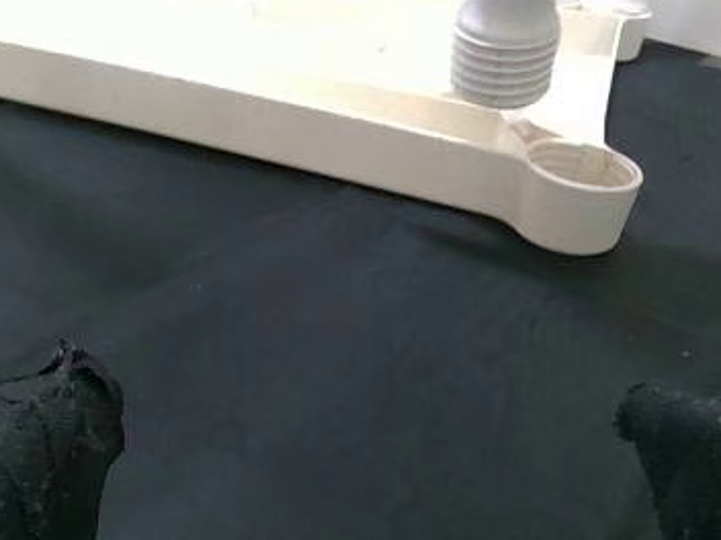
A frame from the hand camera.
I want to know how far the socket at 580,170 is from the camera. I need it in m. About 0.383 meters from the camera.
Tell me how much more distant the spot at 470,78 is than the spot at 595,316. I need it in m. About 0.049 meters further away.
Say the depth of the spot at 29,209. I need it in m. It's 0.358 meters away.
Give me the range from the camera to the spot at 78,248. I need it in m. Approximately 0.335 meters.
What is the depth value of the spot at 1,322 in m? Roughly 0.287 meters.
